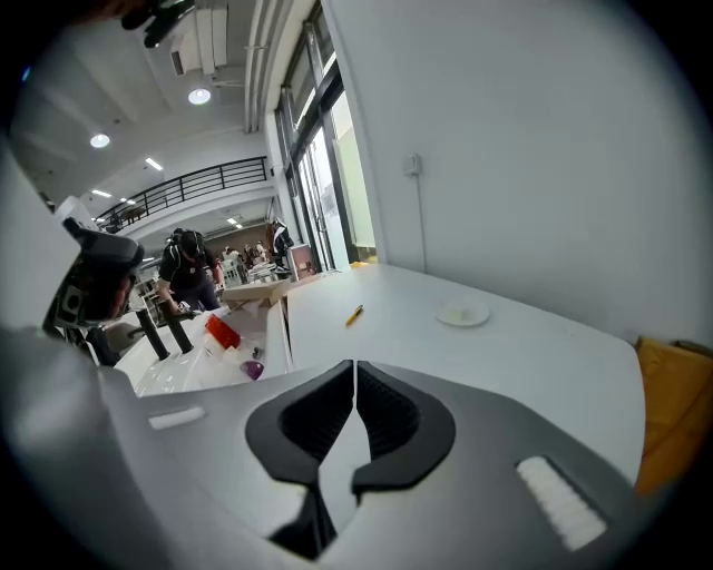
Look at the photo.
More than 1000 mm between the camera and the surface at (345,160)? Reply YES or NO.
YES
From this vantage point, how far off is the surface at (294,310)?
around 613 mm
Camera distance of the surface at (373,307)?
around 527 mm
whether the surface at (404,262) is farther from the viewer than the surface at (334,217)
Reply YES or NO.
NO
What is the depth value of the surface at (452,190)?
around 552 mm
Give me the range from the camera to the surface at (325,212).
around 2540 mm
